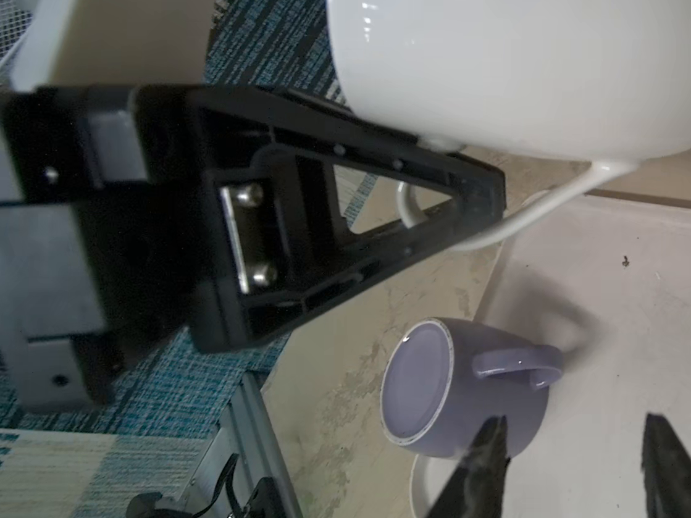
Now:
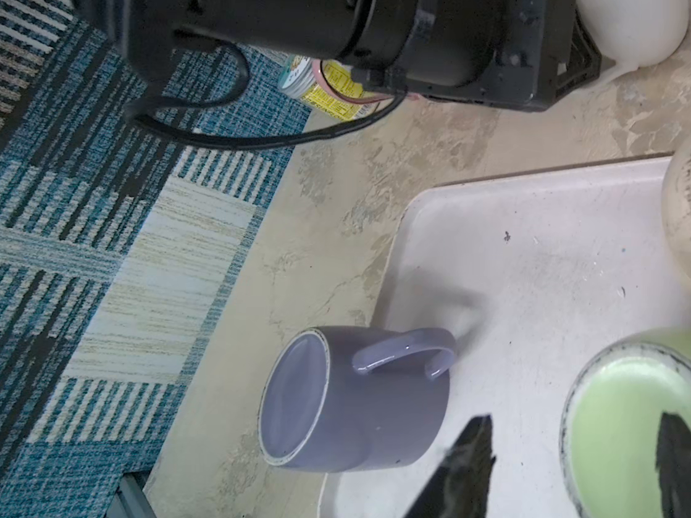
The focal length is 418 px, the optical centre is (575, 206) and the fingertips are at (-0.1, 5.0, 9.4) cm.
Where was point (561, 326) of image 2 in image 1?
[678, 377]
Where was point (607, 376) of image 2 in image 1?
out of view
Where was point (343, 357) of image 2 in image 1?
[464, 357]
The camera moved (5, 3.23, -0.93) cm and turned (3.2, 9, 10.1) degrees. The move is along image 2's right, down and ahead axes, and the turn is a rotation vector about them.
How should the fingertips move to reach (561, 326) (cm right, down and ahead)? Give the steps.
Match in image 1: (678, 377)
Lens distortion: small
With the camera's turn undone = (678, 377) rotated by (-3.2, -9, -10.1) degrees = (642, 384)
Disparity in x = 642 - 561 = 81 px
Pixels from centre = 642 - 575 = 67 px
Depth = (focal length * move right - pixels from centre * move ahead) / disparity = (418 * 5 - 67 * (-0.93)) / 81 = (2090 - (-62.31)) / 81 = 2152.31 / 81 = 26.6 cm
Right of the camera ~ -0.9 cm
Down from the camera ~ 7.2 cm
From the fingertips = (right, down, depth) - fingertips = (-0.9, 7.2, 26.6) - (-0.1, 5.0, 9.4) = (-0.8, 2.2, 17.2) cm
Between the fingers? no
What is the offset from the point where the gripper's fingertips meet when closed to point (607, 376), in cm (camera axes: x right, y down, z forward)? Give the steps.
Match in image 1: out of view, so can't triangulate
Depth ~ 13.6 cm
Right of the camera ~ 1.0 cm
Down from the camera ~ 5.2 cm
From the fingertips = (right, down, depth) - fingertips = (1.0, 5.2, 13.6) - (-0.1, 5.0, 9.4) = (1.1, 0.2, 4.2) cm
Between the fingers? no
